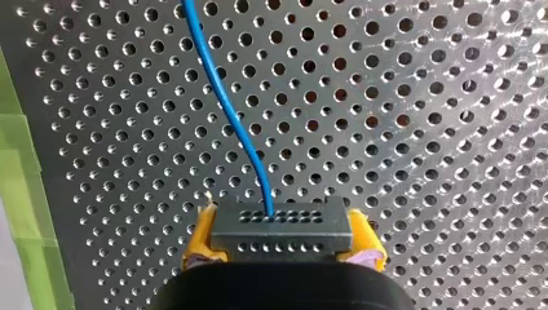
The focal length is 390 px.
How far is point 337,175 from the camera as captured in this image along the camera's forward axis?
28.1cm

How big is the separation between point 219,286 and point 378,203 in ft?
0.73

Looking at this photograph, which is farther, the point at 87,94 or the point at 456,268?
the point at 456,268

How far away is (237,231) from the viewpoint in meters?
0.11

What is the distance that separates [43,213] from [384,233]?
27.5 cm

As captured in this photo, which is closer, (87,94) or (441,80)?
(441,80)

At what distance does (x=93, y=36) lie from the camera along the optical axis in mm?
264

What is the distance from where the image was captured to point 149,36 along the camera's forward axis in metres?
0.26

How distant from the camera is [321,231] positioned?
0.11 meters

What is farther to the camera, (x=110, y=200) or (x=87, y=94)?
(x=110, y=200)

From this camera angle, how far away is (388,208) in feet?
0.94

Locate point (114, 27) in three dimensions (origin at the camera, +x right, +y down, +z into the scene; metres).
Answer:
(-0.107, -0.092, 0.260)

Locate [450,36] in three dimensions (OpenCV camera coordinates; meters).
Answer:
(0.107, -0.079, 0.240)

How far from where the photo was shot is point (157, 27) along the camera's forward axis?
10.13 inches

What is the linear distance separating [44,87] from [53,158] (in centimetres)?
5.5

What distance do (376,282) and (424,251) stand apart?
23.9 centimetres

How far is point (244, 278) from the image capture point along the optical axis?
8.3 cm

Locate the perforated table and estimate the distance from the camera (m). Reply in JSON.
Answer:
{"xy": [419, 129], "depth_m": 0.265}
